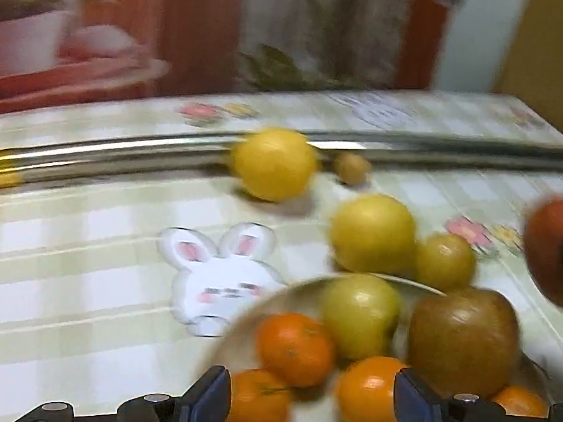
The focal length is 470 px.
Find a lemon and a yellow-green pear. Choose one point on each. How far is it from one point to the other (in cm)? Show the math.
Lemon: pixel (373, 233), depth: about 27.3 cm
Yellow-green pear: pixel (360, 315), depth: about 22.5 cm
Offset across the image: about 4.5 cm
Depth offset = 27.3 - 22.5 = 4.8 cm
Straight-line distance = sqrt(offset across the image^2 + depth offset^2) = sqrt(4.5^2 + 4.8^2) = 6.6 cm
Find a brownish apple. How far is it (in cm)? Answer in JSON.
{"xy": [465, 342], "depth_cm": 20.7}
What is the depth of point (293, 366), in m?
0.212
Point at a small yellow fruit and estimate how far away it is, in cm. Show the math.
Position in the image: (444, 261)
Opposite edges: (415, 261), (477, 264)
Span in pixels = sqrt((477 - 415)^2 + (264 - 261)^2) = 62 px
True span: about 4.0 cm
Depth = focal length * true span / span in pixels = 470 * 4.0 / 62 = 30.3 cm
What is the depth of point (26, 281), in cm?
24.9
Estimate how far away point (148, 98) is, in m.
0.619
